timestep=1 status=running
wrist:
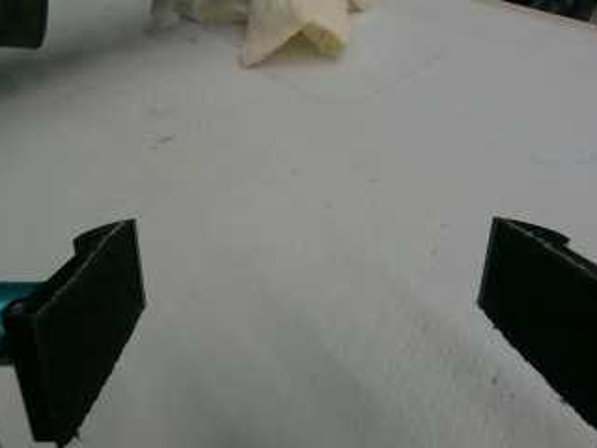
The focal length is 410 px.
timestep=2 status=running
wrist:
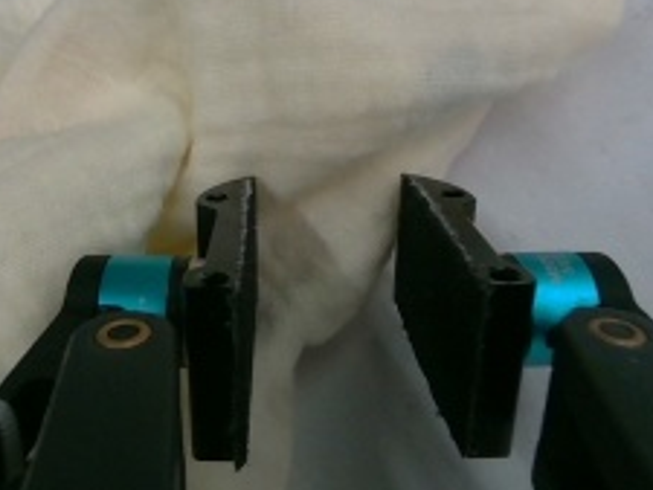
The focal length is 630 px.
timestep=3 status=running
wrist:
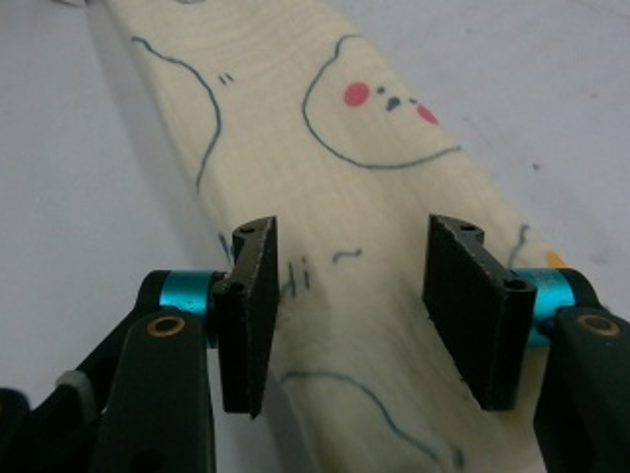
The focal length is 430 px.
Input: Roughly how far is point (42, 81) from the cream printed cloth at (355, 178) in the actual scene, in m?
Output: ~0.151 m
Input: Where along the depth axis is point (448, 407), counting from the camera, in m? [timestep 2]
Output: ~0.082 m
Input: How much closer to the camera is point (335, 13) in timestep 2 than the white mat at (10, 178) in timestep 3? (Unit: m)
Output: 0.053 m
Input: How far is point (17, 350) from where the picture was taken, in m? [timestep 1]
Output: ~0.059 m
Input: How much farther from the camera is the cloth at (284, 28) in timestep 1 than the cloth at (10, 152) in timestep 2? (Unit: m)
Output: 0.184 m
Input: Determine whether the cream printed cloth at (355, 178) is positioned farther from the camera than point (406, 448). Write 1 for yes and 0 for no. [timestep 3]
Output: 1
